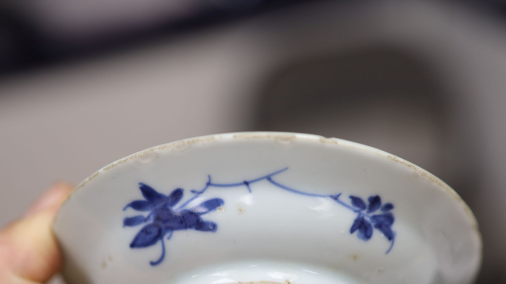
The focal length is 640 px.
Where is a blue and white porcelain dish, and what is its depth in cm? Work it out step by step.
Pixel: (266, 255)
Edge pixels: (63, 251), (479, 261)
Apparent size = √((479 - 63)² + (261 - 251)²) = 416 px
Actual size ≈ 13.2 cm
Depth = focal length · actual size / apparent size = 640 · 13.2 / 416 = 20.3 cm
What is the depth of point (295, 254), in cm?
19.7
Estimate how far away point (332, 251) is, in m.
0.20
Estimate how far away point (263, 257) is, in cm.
19.9
